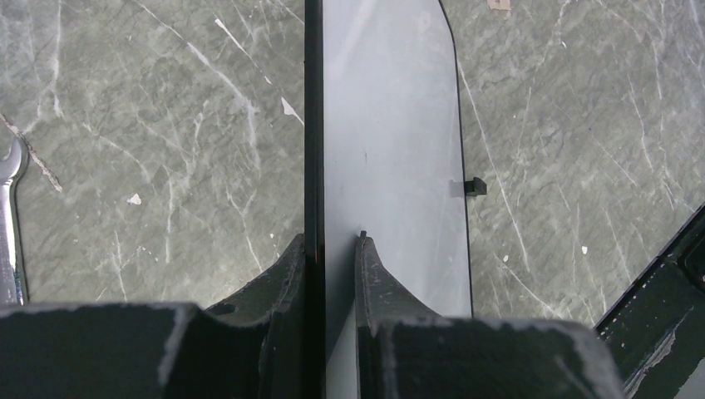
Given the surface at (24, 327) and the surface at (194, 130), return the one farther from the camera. The surface at (194, 130), it's more distant.
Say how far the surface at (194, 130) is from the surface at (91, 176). About 10.6cm apart.
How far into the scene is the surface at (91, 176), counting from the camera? Somewhere near 34.4cm.
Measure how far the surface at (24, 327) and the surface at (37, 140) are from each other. That's roughly 41.5cm.
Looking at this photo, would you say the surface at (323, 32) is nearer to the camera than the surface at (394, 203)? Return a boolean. true
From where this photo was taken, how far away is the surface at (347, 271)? About 13.4cm from the camera.
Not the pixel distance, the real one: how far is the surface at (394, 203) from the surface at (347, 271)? They're about 6.3cm apart.
